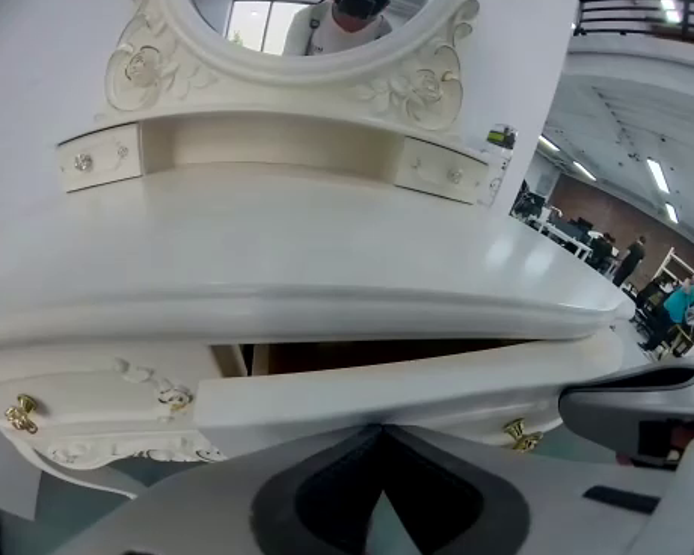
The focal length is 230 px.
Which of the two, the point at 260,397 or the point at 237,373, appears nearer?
the point at 260,397

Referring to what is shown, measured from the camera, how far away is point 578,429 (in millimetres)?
83

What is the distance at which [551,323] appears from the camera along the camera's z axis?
0.108 m

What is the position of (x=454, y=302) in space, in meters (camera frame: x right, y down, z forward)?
(0.050, 0.011, 0.098)

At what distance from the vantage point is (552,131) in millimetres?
3174

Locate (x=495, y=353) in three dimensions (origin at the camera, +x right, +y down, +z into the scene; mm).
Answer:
(91, 45, 116)

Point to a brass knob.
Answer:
(516, 432)

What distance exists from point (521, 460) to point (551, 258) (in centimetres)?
25.7

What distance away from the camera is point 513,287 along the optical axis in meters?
0.116

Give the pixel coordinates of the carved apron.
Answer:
(109, 453)

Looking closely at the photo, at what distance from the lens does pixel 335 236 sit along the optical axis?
0.133m

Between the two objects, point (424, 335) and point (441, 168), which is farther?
point (441, 168)

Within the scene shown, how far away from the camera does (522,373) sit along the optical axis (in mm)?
106

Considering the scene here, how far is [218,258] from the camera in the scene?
3.84 inches

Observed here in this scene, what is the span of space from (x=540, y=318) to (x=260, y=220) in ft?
0.621

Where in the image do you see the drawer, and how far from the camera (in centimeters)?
[396, 380], 10.2 centimeters

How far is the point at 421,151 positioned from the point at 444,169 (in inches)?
1.85

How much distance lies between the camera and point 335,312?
0.290ft

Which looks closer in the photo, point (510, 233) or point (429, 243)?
point (429, 243)

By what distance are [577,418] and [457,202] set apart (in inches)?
14.17
